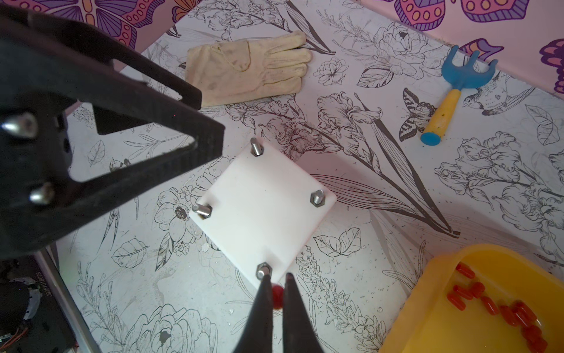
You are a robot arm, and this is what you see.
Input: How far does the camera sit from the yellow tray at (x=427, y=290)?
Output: About 21 centimetres
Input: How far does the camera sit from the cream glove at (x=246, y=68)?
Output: About 38 centimetres
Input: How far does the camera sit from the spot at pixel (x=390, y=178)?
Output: About 30 centimetres
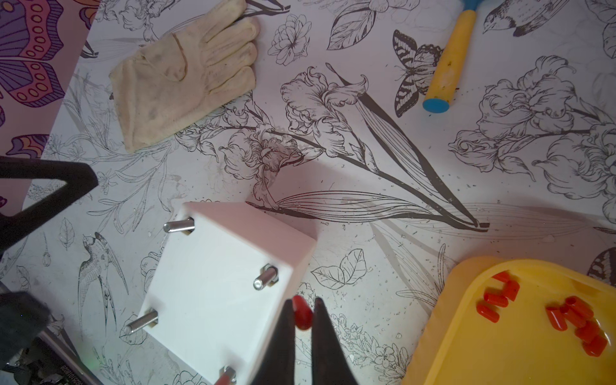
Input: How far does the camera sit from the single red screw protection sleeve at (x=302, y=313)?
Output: About 9 centimetres
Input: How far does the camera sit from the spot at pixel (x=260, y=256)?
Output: About 16 centimetres
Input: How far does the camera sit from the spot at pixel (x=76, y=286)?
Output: About 35 centimetres
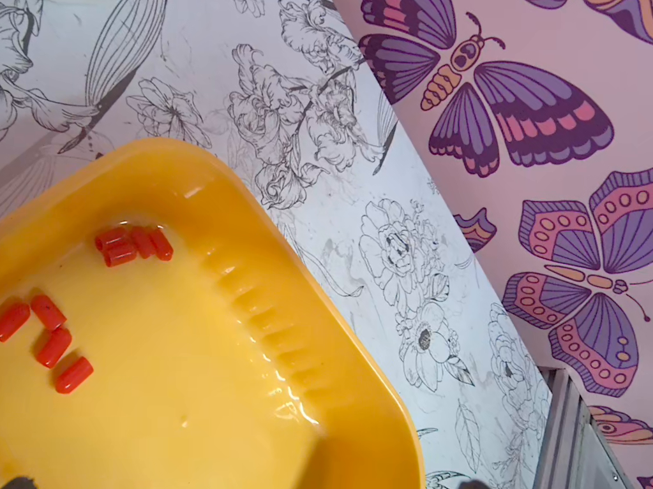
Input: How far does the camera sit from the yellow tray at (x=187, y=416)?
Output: About 23 centimetres
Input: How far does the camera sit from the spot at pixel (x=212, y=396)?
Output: About 24 centimetres
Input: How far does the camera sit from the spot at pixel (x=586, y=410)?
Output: About 64 centimetres
